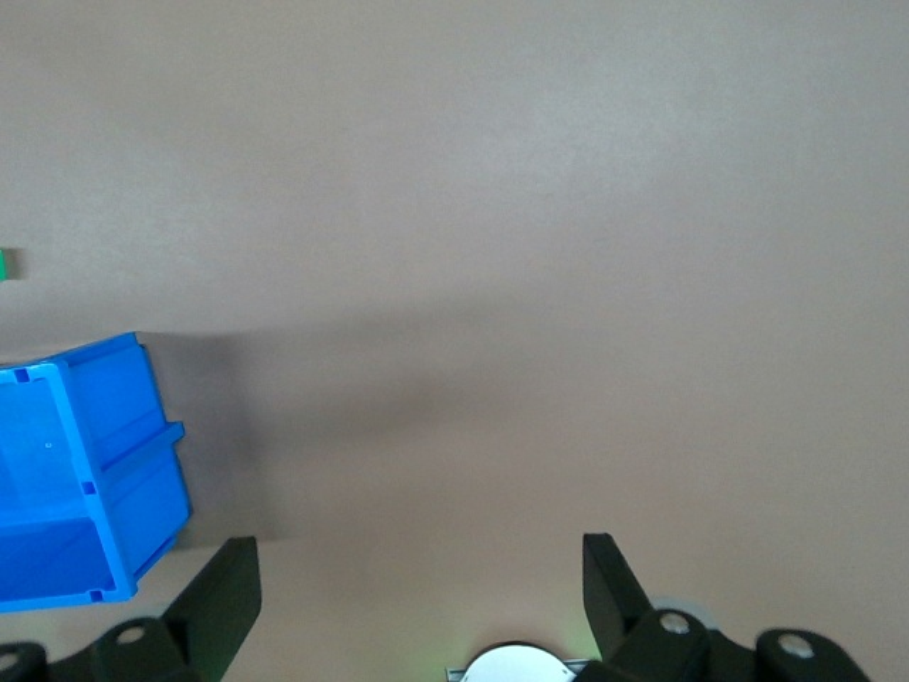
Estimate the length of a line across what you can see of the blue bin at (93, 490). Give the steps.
Actual span ≈ 25.9 cm
Edge pixels: (95, 344), (95, 601)
Span in pixels = 601 - 344 = 257 px
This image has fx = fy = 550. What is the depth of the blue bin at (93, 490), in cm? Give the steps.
Depth = focal length * actual span / span in pixels = 550 * 25.9 / 257 = 55.4 cm
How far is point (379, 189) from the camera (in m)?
0.584
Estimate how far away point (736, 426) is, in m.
0.613
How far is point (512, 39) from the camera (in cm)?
54.0
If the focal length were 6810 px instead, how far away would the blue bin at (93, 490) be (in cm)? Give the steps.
Depth = focal length * actual span / span in pixels = 6810 * 25.9 / 257 = 686.3 cm
